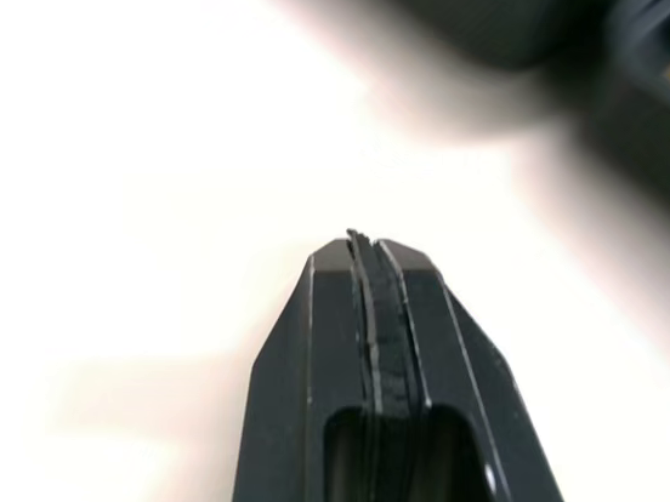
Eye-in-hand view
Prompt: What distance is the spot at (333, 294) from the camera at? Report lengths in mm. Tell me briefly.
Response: It's roughly 69 mm from the lens.

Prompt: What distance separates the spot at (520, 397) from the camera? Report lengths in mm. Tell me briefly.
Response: Approximately 60 mm.

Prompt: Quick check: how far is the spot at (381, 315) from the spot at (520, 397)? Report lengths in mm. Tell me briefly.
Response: 21 mm

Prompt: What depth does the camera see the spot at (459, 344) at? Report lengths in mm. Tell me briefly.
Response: I'd estimate 62 mm.

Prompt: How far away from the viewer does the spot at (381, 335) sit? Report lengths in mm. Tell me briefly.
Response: 64 mm from the camera.

